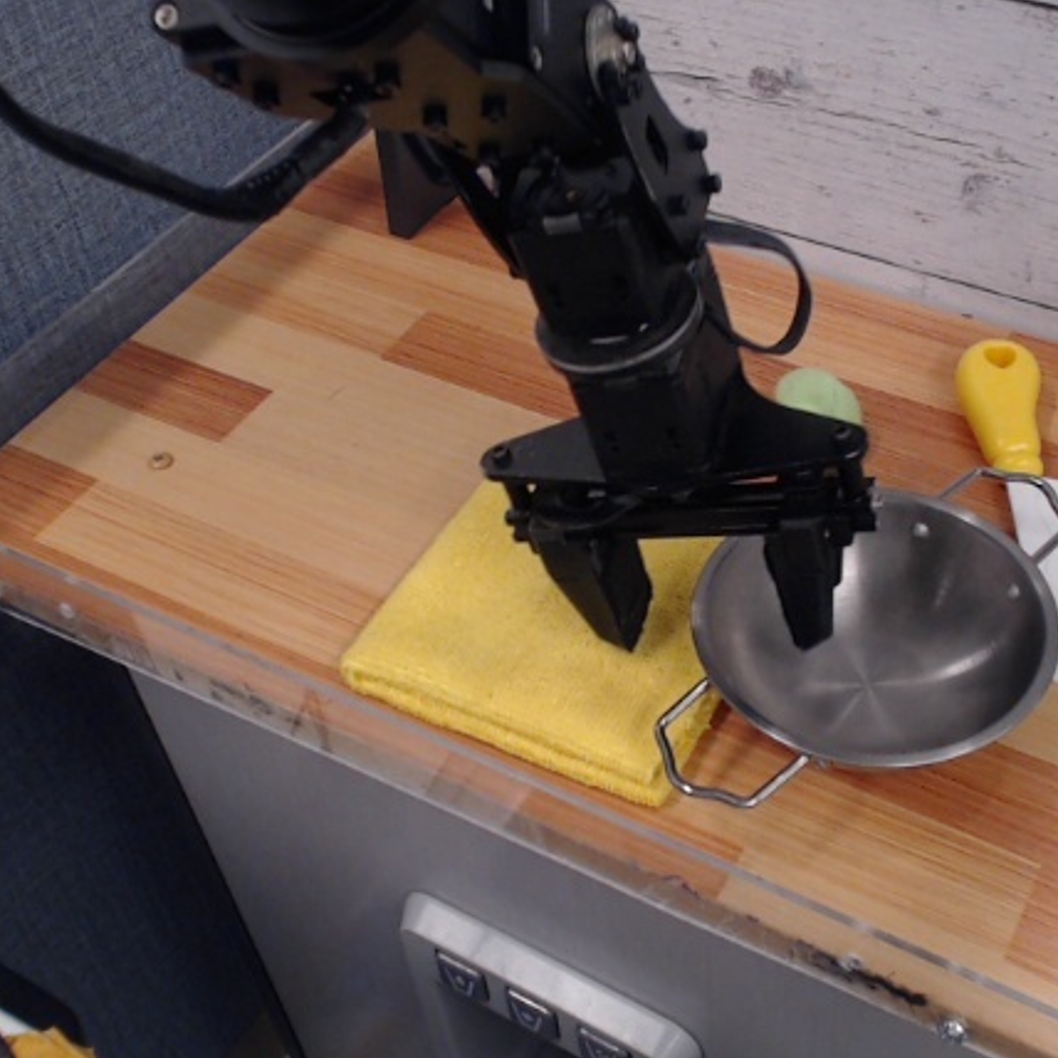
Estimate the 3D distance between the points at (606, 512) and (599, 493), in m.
0.009
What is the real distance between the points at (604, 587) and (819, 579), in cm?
6.0
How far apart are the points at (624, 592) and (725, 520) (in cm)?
4.5
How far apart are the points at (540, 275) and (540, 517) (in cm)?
8.4
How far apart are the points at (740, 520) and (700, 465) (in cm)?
2.7
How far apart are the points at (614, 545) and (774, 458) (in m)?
0.07
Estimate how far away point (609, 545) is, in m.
0.41
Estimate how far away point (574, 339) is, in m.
0.35
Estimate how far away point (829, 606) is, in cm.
39.6
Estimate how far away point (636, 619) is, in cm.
42.9
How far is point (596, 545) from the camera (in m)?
0.40
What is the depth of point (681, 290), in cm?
35.3
